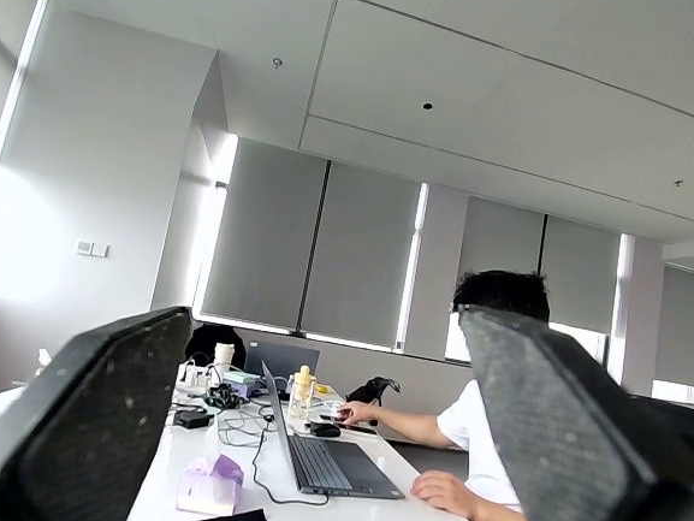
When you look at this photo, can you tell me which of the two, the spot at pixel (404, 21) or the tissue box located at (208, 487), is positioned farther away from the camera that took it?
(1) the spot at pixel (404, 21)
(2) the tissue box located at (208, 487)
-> (1) the spot at pixel (404, 21)
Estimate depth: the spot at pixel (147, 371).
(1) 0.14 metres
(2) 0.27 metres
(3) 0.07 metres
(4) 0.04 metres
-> (3) 0.07 metres
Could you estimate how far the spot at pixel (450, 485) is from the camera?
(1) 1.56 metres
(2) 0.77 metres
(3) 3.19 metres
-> (2) 0.77 metres
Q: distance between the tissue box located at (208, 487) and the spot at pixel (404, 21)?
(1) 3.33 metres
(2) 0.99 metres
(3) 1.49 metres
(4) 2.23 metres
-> (4) 2.23 metres
